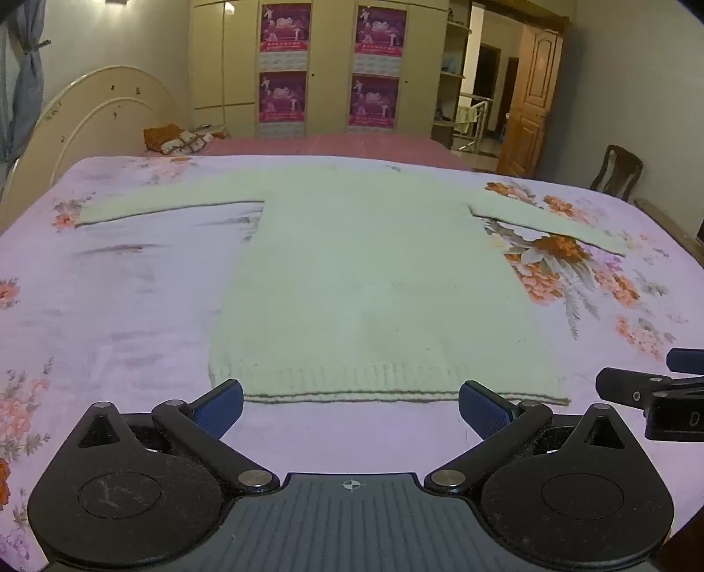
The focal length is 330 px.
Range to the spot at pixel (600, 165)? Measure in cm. 198.0 cm.
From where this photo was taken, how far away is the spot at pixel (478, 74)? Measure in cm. Around 444.3 cm.
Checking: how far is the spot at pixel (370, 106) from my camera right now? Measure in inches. About 94.9 in from the camera.
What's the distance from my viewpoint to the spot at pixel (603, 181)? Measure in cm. I'd say 196.0 cm.
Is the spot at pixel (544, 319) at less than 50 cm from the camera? Yes.
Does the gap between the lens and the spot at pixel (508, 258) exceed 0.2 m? Yes.
